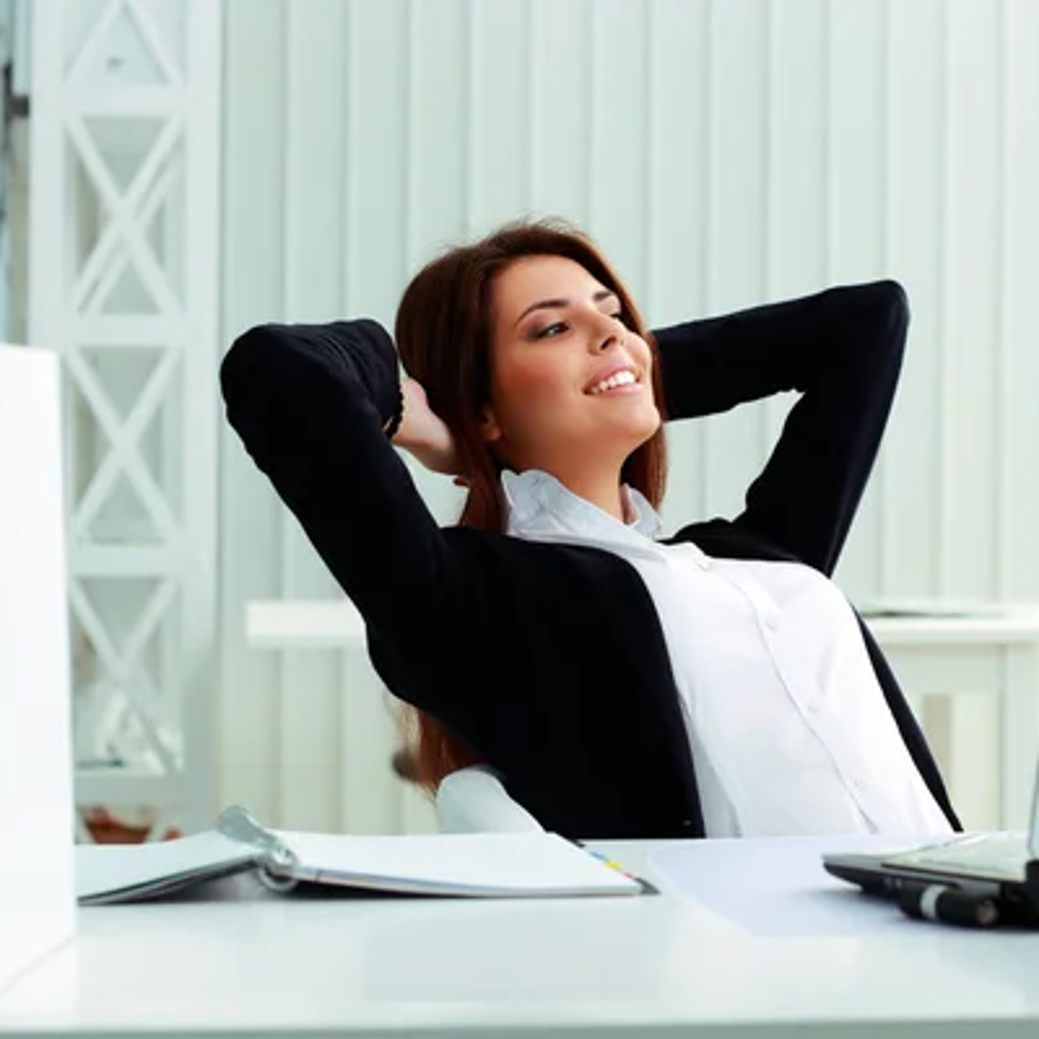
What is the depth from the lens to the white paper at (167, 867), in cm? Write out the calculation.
Edge pixels: (75, 876), (260, 856)
Real size parallel to the image plane ≈ 13.8 cm
Size in the image = √((260 - 75)² + (876 - 856)²) = 186 px
Focal length ≈ 4160 px
Distance from the camera = focal length × real size / size in the image = 4160 × 13.8 / 186 = 308.6 cm
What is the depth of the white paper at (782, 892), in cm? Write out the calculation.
Edge pixels: (655, 847), (900, 847)
Real size parallel to the image plane ≈ 18.4 cm
Size in the image = 900 - 655 = 245 px
Distance from the camera = focal length × real size / size in the image = 4160 × 18.4 / 245 = 312.4 cm
